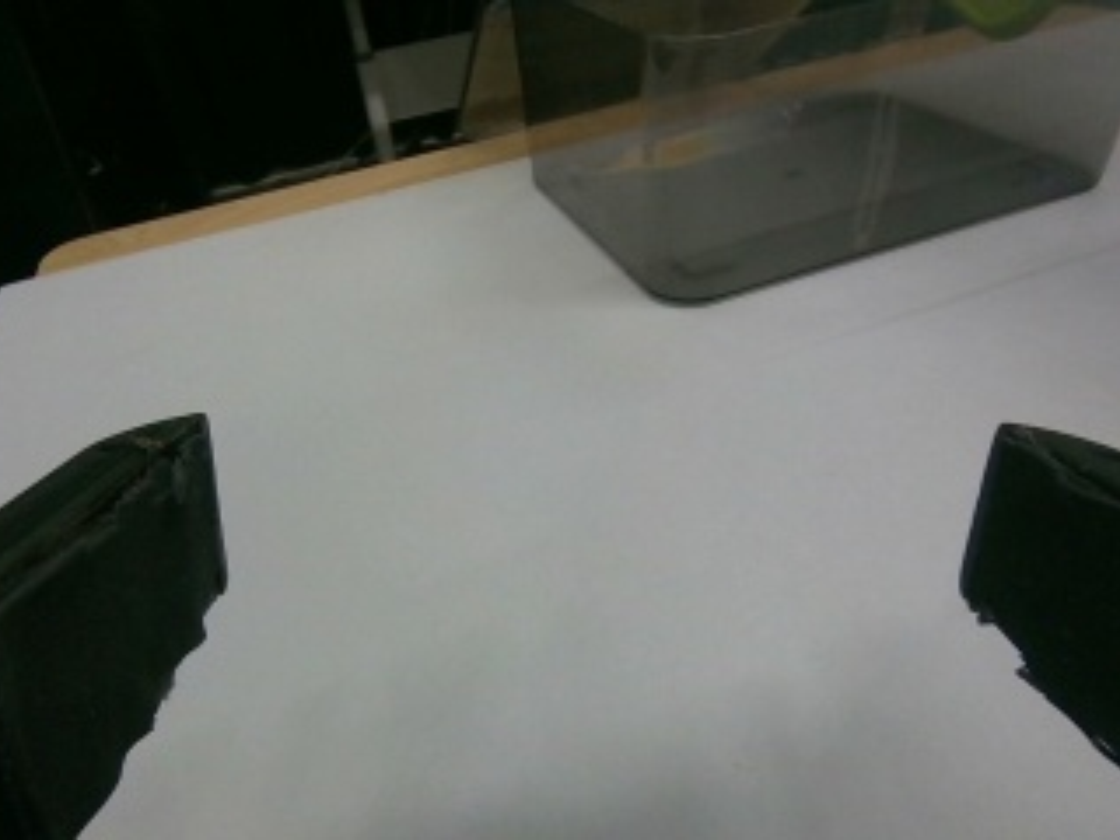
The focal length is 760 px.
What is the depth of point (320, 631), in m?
0.20
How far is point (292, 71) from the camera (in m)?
1.57
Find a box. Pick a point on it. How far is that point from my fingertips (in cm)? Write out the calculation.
Where the fingertips would meet: at (586, 471), depth ≈ 11.4 cm
Box: at (771, 134), depth ≈ 26.4 cm
Forward = object depth − fingertip depth = 26.4 − 11.4 = 15.0 cm
Right of the fingertips ≈ 7.8 cm
Down from the fingertips ≈ -10.7 cm
Distance = √(forward² + right² + down²) = √(15.0² + 7.8² + (-10.7)²) = 20.0 cm
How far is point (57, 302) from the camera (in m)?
0.36
